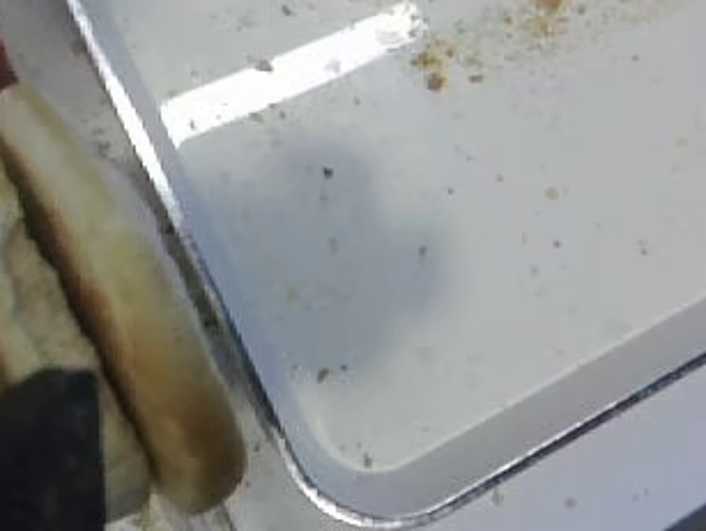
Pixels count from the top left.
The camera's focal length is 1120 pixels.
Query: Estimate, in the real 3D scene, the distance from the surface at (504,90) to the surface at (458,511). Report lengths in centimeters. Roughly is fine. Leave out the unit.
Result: 12
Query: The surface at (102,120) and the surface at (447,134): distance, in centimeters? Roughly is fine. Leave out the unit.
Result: 9
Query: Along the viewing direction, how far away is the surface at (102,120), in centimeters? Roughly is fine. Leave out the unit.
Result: 30
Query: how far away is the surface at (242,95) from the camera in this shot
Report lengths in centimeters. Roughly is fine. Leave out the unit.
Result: 30
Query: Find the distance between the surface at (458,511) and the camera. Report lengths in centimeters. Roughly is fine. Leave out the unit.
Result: 30
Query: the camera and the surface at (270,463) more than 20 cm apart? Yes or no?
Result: Yes
